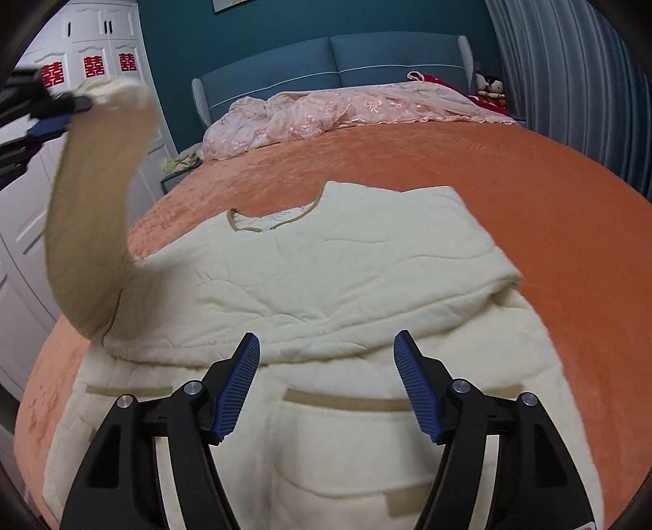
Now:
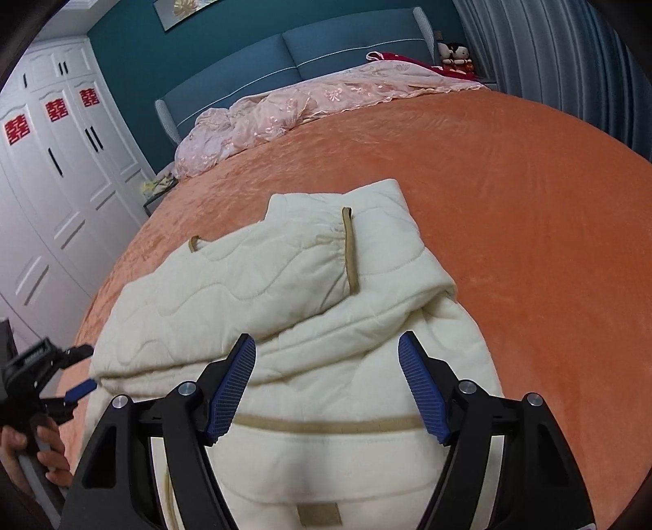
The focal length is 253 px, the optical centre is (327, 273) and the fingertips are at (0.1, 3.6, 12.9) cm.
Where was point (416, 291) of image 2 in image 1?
[494, 278]
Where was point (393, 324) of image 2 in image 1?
[475, 304]
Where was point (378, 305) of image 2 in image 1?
[454, 289]
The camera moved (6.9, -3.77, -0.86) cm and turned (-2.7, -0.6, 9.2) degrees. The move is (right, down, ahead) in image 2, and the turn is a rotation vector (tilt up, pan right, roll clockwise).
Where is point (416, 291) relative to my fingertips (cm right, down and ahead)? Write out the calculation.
Same point in image 1: (494, 278)
Lens distortion: too large to triangulate
Depth ≈ 17.2 cm
Right of the camera ≈ 6.3 cm
Down from the camera ≈ 1.2 cm
Offset = (right, down, depth) - fingertips = (6.3, 1.2, 17.2) - (0.1, 3.6, 12.9) = (6.2, -2.4, 4.3) cm
Is that point where the fingertips would close? no
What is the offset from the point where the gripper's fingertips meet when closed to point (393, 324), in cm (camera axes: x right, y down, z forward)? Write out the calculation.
Same point in image 1: (475, 304)
Lens distortion: too large to triangulate
Depth ≈ 17.1 cm
Right of the camera ≈ 4.7 cm
Down from the camera ≈ 3.5 cm
Offset = (right, down, depth) - fingertips = (4.7, 3.5, 17.1) - (0.1, 3.6, 12.9) = (4.6, -0.1, 4.2) cm
Is that point where the fingertips would close? no
